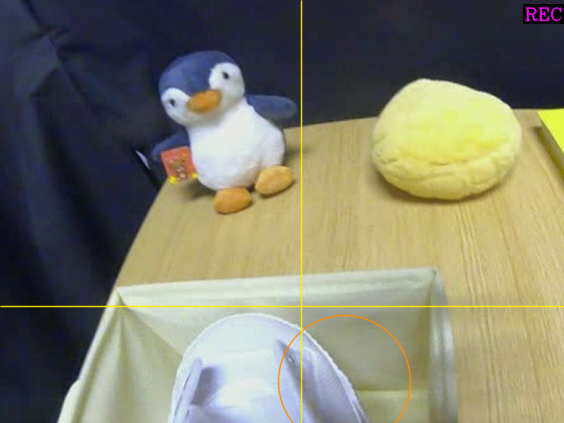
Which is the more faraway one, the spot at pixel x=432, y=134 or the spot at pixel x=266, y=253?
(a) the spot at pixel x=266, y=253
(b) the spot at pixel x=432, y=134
(a)
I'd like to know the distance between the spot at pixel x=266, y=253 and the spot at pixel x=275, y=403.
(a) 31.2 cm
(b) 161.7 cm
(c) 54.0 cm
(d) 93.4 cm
(a)
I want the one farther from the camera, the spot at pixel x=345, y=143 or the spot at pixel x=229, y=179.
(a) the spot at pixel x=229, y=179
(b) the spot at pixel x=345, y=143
(b)
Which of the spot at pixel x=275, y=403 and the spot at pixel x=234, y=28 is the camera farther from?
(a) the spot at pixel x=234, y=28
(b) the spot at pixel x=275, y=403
(a)
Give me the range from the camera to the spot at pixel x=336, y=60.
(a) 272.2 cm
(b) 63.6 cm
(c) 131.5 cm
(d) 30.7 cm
(b)
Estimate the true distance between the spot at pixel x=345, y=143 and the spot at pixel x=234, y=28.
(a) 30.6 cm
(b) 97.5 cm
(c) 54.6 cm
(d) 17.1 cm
(a)
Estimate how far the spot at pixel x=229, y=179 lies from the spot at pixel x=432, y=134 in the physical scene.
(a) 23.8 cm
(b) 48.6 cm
(a)
